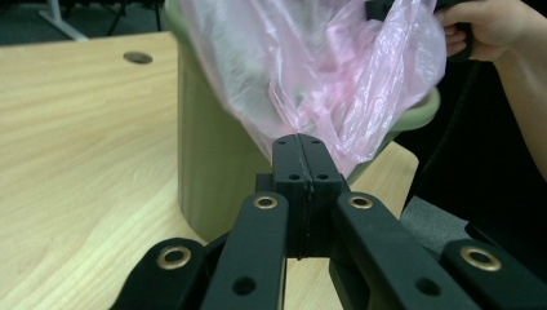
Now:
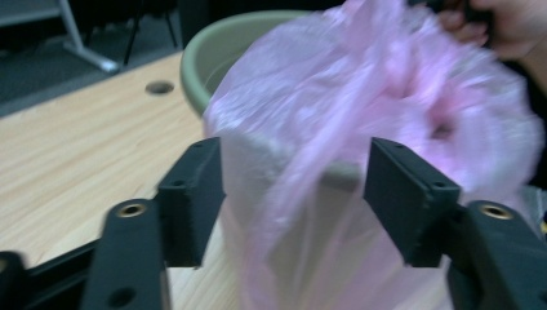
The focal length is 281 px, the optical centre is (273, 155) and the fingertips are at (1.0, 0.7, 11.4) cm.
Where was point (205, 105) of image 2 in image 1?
[188, 31]
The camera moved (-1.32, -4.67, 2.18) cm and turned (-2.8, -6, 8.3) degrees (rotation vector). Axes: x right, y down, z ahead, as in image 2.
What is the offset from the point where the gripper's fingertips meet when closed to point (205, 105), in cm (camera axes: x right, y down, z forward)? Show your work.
In image 1: (188, 31)
Lens distortion: small
With the camera's turn undone = (188, 31) rotated by (2.8, 6, -8.3) degrees = (200, 30)
Shift in y = 30 − 105 = -75 px
Pixels from centre = 30 − 155 = -125 px
Depth = (focal length × move down − pixels from centre × move ahead) / shift = (281 × (-4.67) − (-125) × 2.18) / (-75) = (-1312.27 − (-272.5)) / (-75) = -1039.77 / (-75) = 13.9 cm
Right of the camera = (x − centre x) × depth / focal length = (205 − 273) × 13.9 / 281 = -3.4 cm
Down from the camera = (y − centre y) × depth / focal length = (105 − 155) × 13.9 / 281 = -2.5 cm
Offset = (right, down, depth) − fingertips = (-3.4, -2.5, 13.9) − (1.0, 0.7, 11.4) = (-4.4, -3.2, 2.5) cm
Would closing now pinch that exact spot? no
